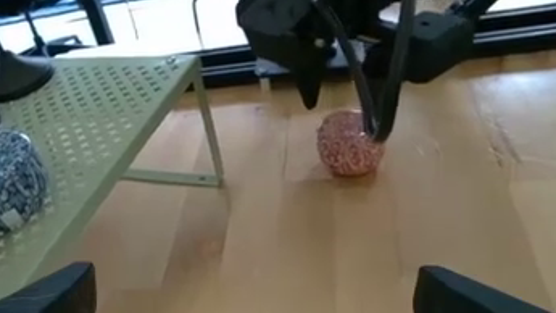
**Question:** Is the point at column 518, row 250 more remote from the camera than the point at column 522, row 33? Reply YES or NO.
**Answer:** NO

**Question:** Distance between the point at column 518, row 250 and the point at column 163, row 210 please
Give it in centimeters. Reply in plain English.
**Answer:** Straight-line distance, the point at column 518, row 250 to the point at column 163, row 210: 29.9 cm.

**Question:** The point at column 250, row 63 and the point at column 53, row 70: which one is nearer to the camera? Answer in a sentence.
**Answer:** Of the point at column 250, row 63 and the point at column 53, row 70, the lower depth value goes to the point at column 53, row 70.

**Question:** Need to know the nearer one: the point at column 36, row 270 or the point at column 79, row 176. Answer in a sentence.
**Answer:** The nearer to the camera, of the point at column 36, row 270 and the point at column 79, row 176, is the point at column 36, row 270.

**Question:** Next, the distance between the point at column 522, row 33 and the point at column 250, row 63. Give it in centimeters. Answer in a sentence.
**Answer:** Measured point to point, the point at column 522, row 33 and the point at column 250, row 63 are 30.4 cm apart.

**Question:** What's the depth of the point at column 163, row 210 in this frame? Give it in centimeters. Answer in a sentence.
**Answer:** The camera is separated from the point at column 163, row 210 by 49.3 cm.

